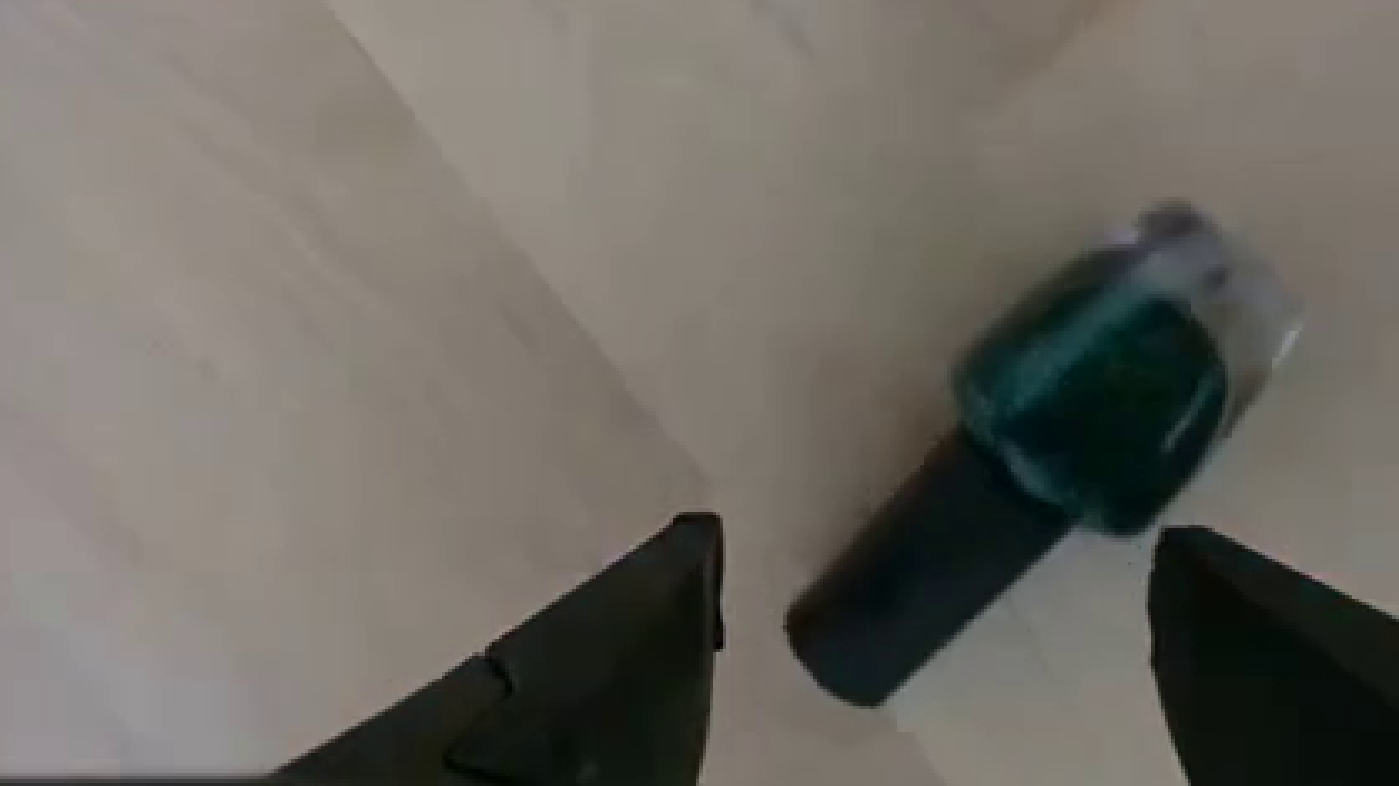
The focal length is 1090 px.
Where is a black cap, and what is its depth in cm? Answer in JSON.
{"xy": [962, 526], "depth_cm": 11.4}
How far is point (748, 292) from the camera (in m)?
0.123
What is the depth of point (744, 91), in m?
0.116
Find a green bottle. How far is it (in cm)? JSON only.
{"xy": [1109, 376], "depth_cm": 10.6}
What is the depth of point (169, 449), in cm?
14.1
